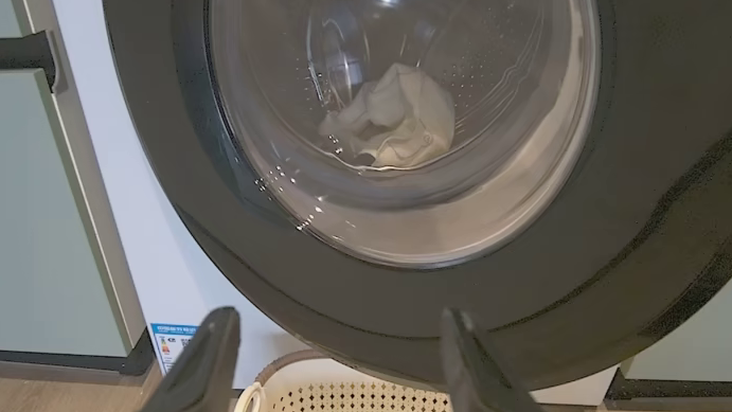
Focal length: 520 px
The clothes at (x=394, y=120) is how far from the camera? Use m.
Estimated at 0.513 m.
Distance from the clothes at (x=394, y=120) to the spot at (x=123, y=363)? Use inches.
approx 20.9 in
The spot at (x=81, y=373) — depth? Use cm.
I'd estimate 79.3 cm.
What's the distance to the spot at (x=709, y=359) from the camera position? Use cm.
I'd say 63.8 cm.
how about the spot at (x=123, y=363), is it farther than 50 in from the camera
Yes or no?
No.
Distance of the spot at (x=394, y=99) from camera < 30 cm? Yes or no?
No.
